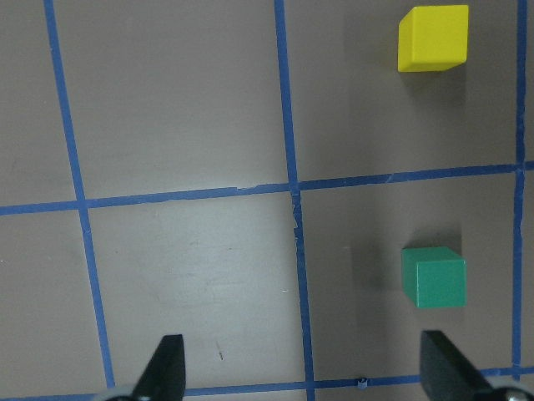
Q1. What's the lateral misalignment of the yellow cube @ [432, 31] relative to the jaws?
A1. Right: 13.4 cm.

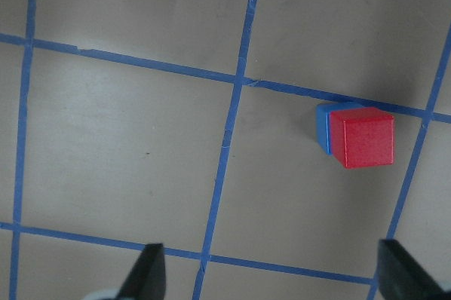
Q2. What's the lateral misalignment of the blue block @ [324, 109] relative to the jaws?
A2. Right: 8.1 cm.

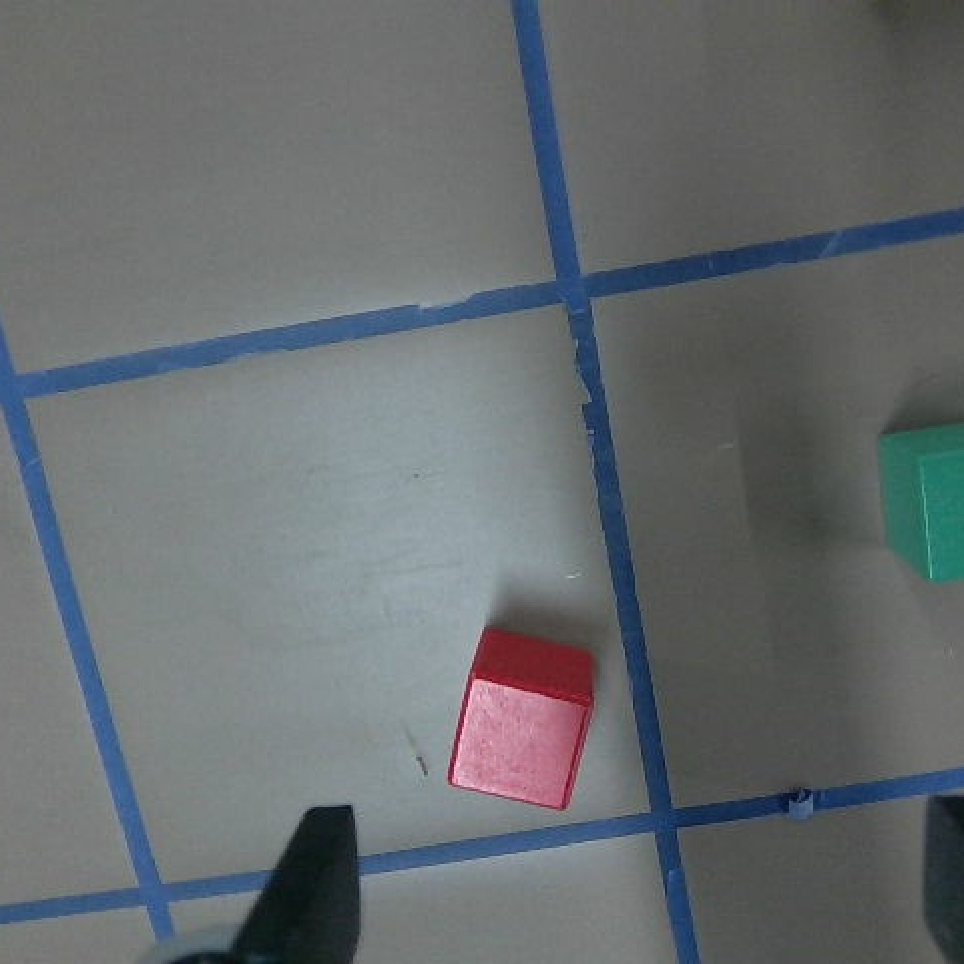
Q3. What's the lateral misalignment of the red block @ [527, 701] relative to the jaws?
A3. Left: 2.7 cm.

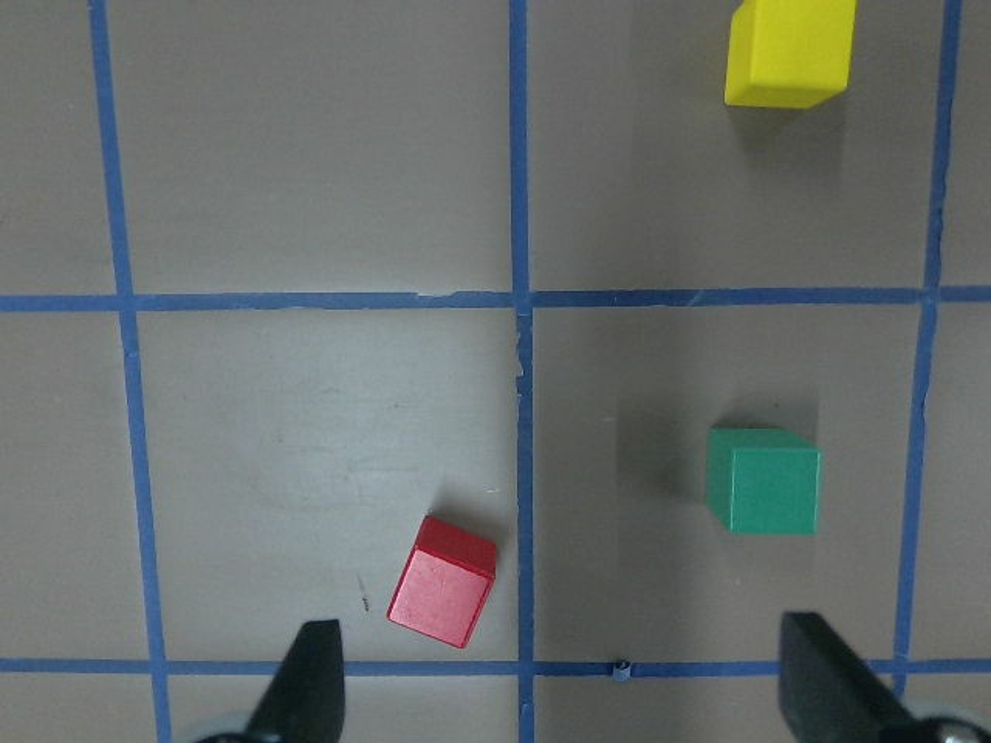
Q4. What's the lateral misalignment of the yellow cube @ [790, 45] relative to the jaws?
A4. Right: 13.2 cm.

